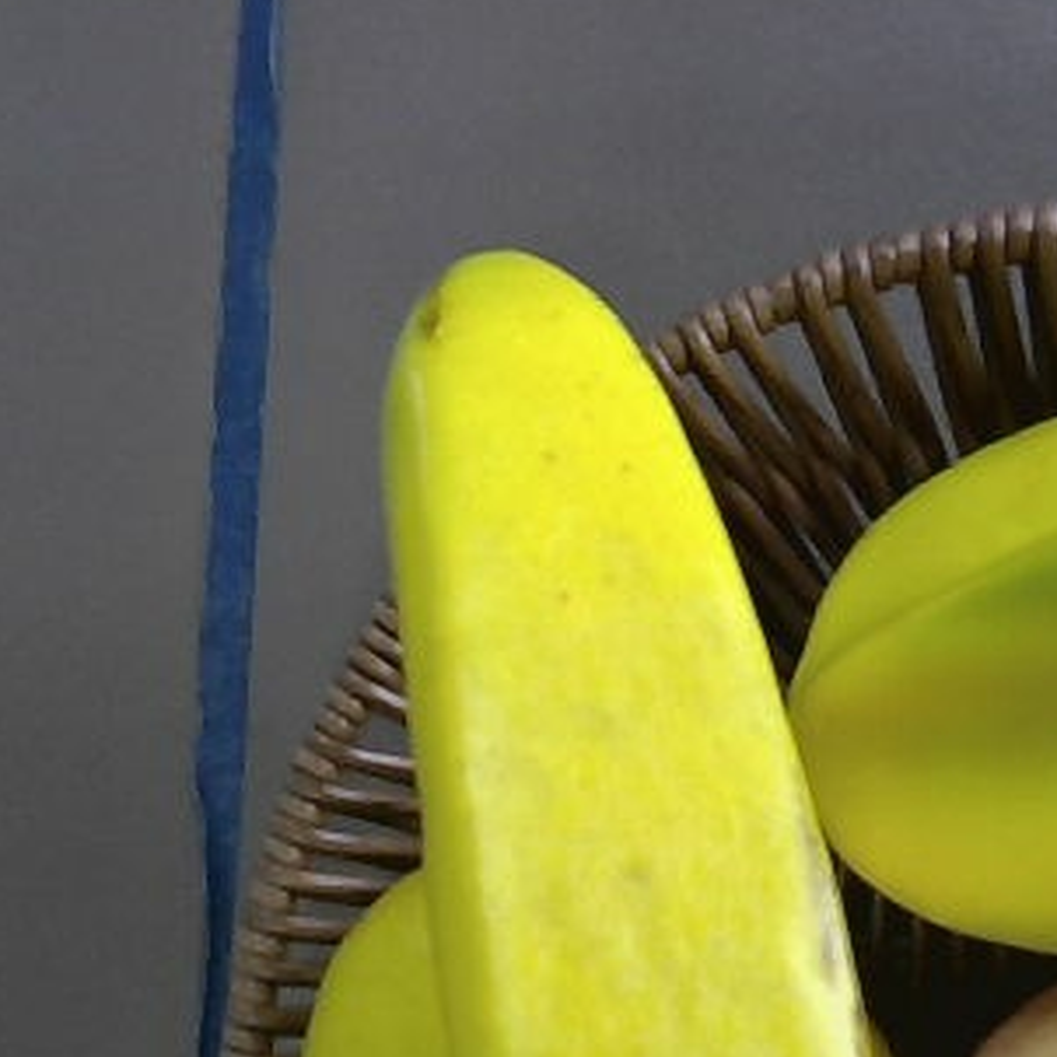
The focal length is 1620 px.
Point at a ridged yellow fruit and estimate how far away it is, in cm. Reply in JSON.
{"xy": [635, 911], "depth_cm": 11.8}
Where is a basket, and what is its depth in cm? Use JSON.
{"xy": [831, 386], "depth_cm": 21.6}
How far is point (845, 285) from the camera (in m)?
0.21
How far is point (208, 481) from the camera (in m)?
0.28
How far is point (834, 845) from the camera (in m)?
0.18
